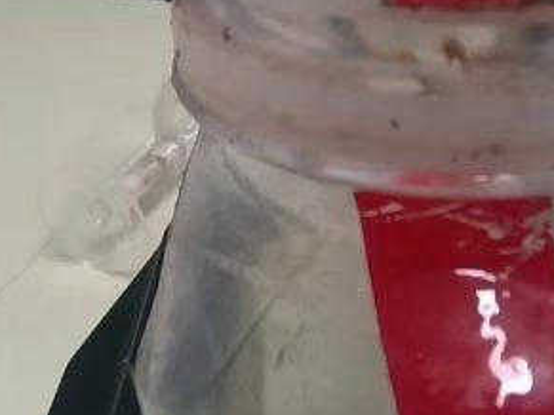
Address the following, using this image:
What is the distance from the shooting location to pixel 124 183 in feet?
1.45

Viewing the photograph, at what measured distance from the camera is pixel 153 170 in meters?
0.45

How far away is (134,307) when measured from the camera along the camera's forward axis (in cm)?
7.6

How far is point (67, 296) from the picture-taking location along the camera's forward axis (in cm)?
37.8

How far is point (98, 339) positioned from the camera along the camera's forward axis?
0.07 meters
